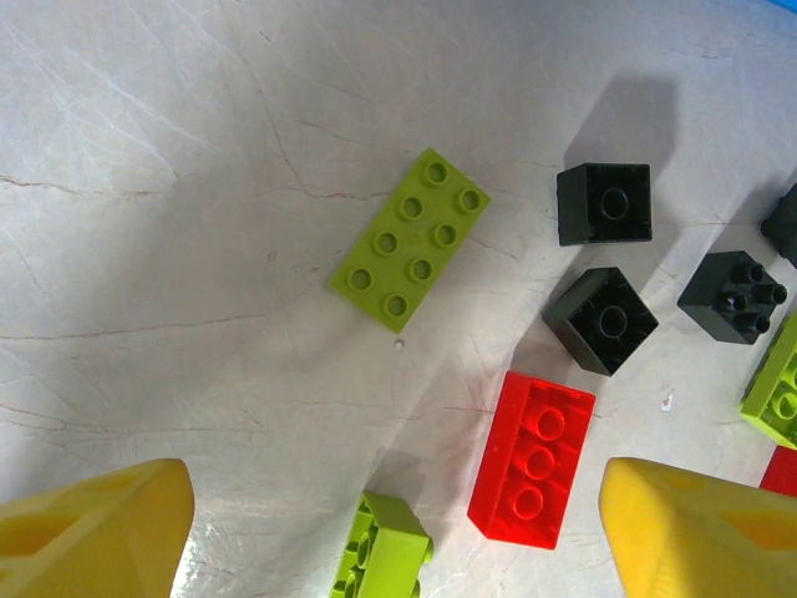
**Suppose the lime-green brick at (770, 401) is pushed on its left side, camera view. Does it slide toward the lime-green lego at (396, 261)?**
no

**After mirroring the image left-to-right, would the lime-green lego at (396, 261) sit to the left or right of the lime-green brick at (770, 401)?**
right

